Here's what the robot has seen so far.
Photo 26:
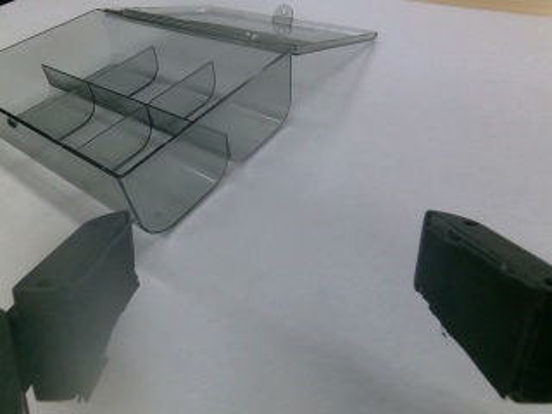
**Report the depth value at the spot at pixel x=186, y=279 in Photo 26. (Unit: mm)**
157 mm

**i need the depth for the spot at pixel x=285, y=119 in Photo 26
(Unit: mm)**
234 mm

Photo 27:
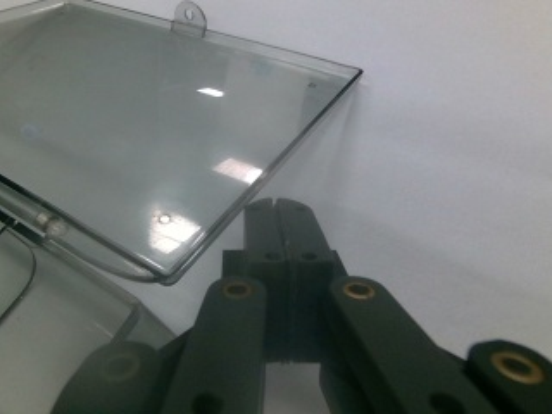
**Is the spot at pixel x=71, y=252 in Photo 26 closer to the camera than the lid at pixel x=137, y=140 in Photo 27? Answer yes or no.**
Yes

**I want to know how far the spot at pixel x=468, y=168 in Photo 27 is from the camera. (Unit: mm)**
137 mm

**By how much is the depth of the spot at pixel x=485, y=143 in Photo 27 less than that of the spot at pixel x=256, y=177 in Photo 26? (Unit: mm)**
58 mm

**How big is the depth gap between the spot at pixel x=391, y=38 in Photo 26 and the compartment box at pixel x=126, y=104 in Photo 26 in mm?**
85 mm

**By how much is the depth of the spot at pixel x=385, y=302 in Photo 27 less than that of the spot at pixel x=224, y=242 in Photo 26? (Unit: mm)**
103 mm

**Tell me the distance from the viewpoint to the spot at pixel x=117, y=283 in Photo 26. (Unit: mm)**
82 mm

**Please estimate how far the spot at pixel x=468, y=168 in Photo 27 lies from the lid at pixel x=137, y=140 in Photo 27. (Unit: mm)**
125 mm

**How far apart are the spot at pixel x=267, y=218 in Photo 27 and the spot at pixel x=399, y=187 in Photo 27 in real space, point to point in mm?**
58 mm

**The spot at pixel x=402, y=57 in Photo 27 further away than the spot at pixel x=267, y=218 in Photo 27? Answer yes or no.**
Yes

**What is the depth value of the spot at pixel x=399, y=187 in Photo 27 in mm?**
134 mm

